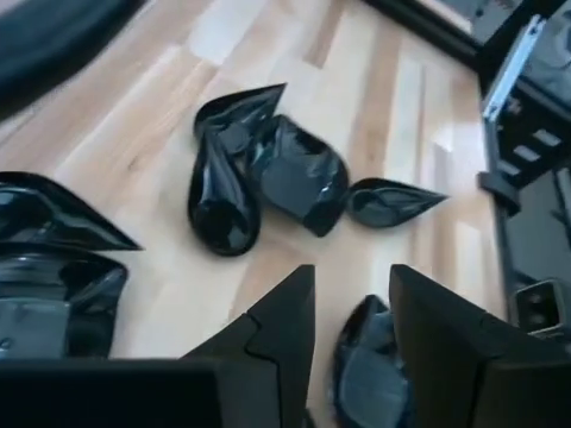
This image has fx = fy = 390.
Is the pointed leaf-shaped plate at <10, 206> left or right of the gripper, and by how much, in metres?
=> The left-right offset of the pointed leaf-shaped plate at <10, 206> with respect to the end effector is 0.173 metres left.
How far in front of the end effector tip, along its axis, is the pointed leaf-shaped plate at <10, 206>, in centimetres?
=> To be level with the pointed leaf-shaped plate at <10, 206>, the gripper must still advance 9.2 centimetres.
